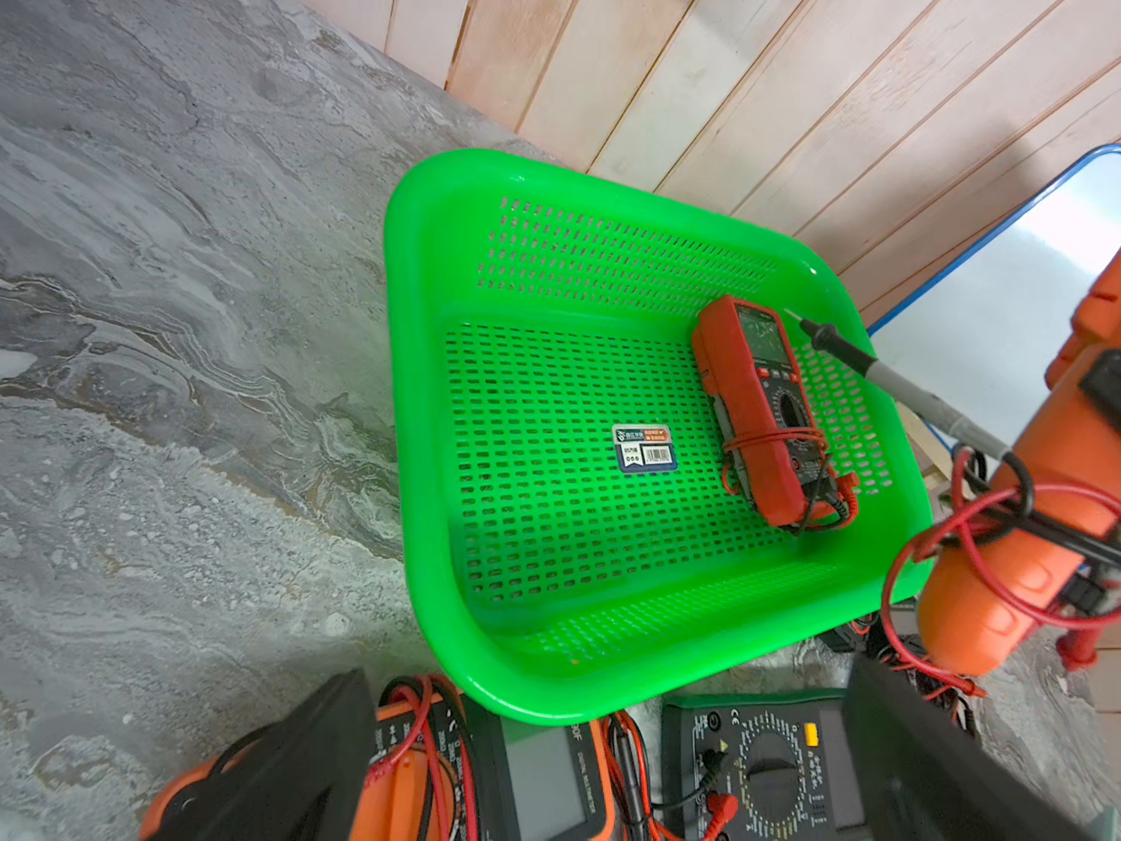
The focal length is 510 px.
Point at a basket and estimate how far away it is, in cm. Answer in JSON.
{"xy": [598, 586], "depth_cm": 31.7}
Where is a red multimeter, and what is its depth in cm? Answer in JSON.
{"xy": [794, 489], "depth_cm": 34.9}
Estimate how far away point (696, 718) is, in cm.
29.6
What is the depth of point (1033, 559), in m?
0.164
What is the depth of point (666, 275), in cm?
36.7
